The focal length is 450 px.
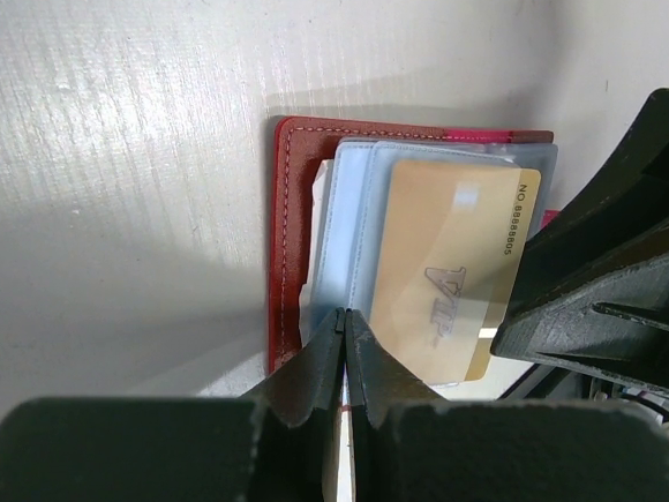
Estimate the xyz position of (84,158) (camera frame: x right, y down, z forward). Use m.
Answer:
(-0.051, -0.019, 0.094)

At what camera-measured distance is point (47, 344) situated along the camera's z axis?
96mm

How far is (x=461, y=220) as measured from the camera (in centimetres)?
14.5

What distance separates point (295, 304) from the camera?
0.14 meters

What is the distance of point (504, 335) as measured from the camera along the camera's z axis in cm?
14.0

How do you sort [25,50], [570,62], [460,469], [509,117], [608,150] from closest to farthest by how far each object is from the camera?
[460,469], [25,50], [509,117], [570,62], [608,150]

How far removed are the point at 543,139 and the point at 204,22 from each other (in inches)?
6.47

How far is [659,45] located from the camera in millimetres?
317

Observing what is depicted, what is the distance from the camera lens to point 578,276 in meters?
0.14

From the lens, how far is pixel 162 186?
0.11 m

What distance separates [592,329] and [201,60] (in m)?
0.14

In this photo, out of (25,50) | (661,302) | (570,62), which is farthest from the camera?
(570,62)

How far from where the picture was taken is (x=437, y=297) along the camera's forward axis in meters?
0.15

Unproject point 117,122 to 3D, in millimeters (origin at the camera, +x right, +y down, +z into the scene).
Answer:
(-46, -27, 97)

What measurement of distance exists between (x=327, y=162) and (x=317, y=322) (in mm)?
49

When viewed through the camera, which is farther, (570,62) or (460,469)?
(570,62)

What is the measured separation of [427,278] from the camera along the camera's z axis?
15.0 centimetres

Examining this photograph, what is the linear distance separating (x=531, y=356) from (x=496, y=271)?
1.20 inches

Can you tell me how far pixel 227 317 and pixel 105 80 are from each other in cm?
6.4

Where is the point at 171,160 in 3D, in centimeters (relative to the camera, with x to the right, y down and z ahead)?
(-3.8, -2.1, 10.6)

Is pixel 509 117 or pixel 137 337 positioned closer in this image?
pixel 137 337

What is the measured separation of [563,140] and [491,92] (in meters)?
0.08

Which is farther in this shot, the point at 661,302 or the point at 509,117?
the point at 509,117
